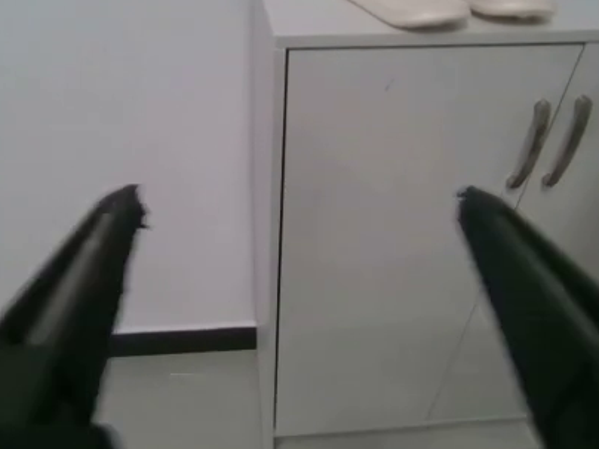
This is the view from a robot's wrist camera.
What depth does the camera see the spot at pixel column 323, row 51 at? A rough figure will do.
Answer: 13 inches.
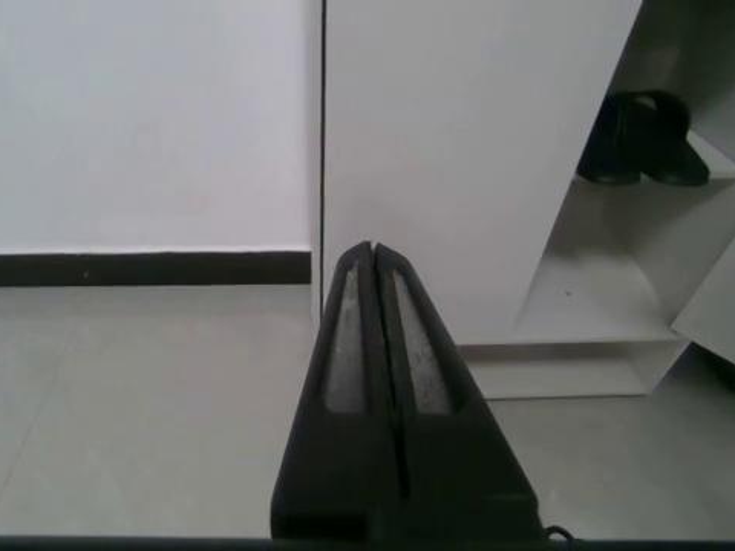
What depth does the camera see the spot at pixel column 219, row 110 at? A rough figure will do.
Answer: 25 inches.
